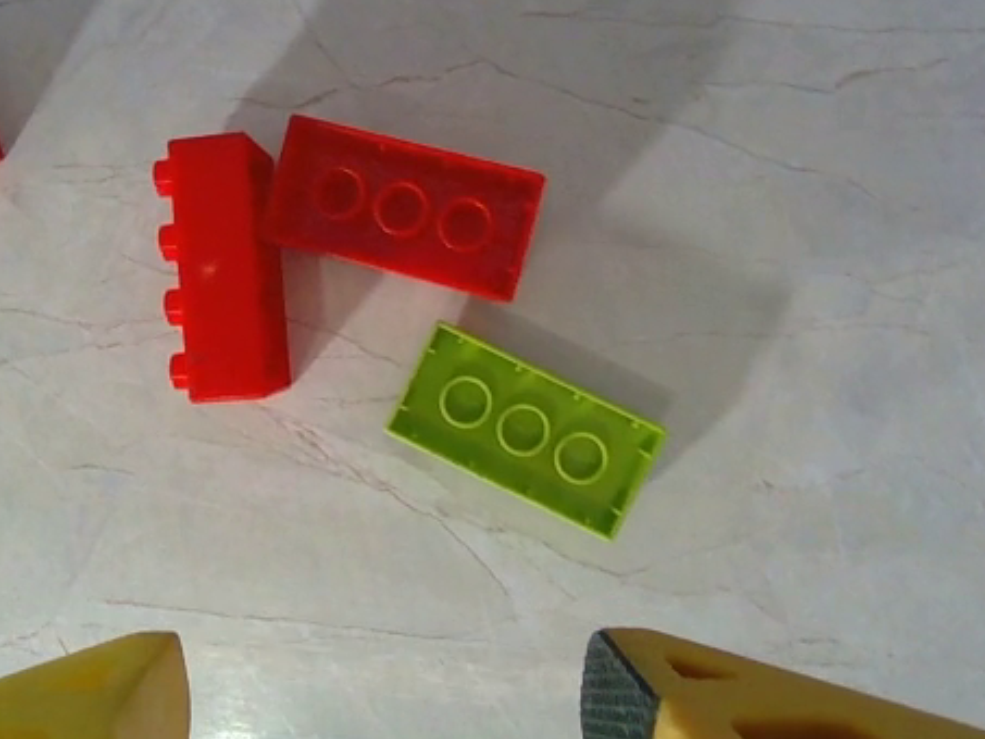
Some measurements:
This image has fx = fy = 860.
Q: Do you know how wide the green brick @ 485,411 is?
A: 3.1cm
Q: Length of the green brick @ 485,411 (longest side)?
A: 6.3cm
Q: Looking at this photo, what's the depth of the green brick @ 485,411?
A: 21.6cm
